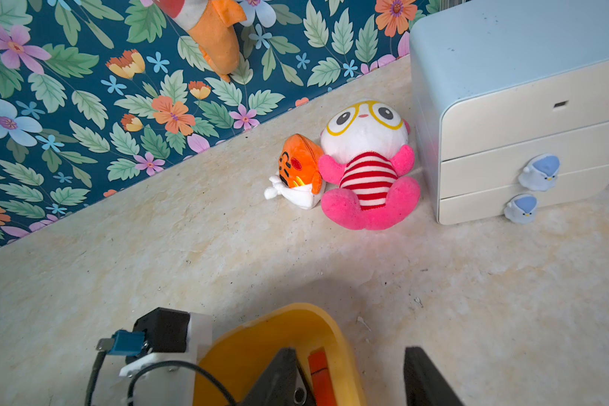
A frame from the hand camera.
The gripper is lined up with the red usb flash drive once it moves 0.013 metres to the left and 0.169 metres down.
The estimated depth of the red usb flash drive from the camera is 0.241 metres.
